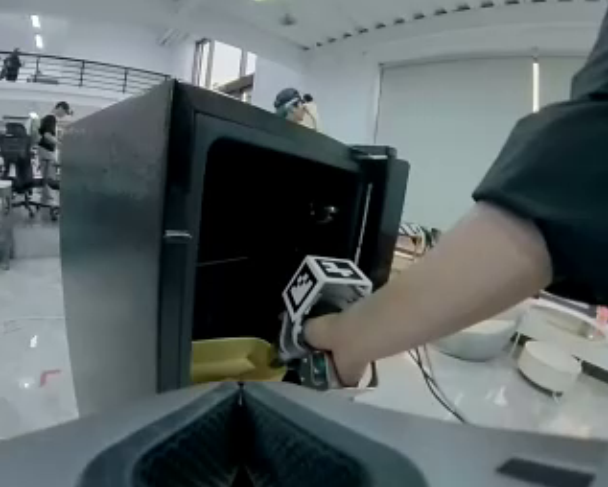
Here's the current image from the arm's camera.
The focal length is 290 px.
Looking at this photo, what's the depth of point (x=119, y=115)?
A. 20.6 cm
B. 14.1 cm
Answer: A
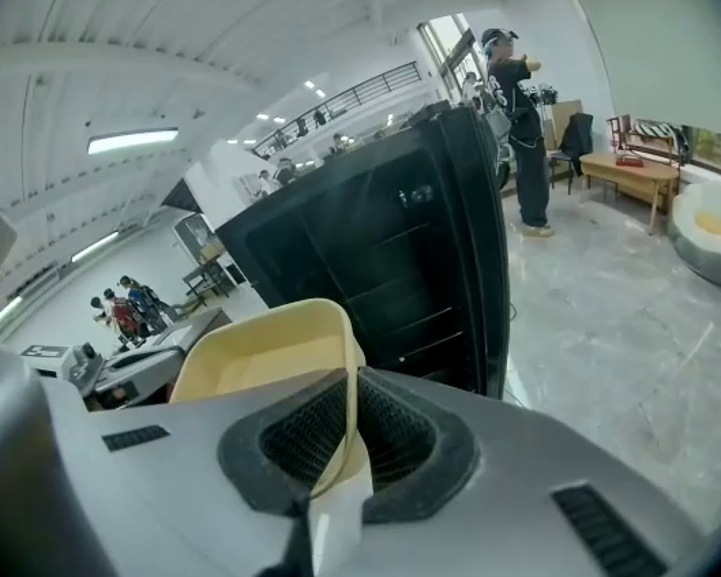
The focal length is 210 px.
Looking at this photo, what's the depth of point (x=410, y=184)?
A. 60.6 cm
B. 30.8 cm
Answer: B
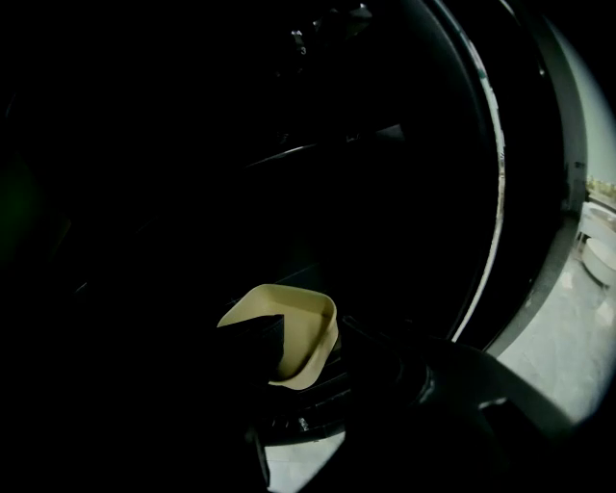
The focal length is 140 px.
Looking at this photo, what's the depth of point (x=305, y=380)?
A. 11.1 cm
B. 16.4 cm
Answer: A
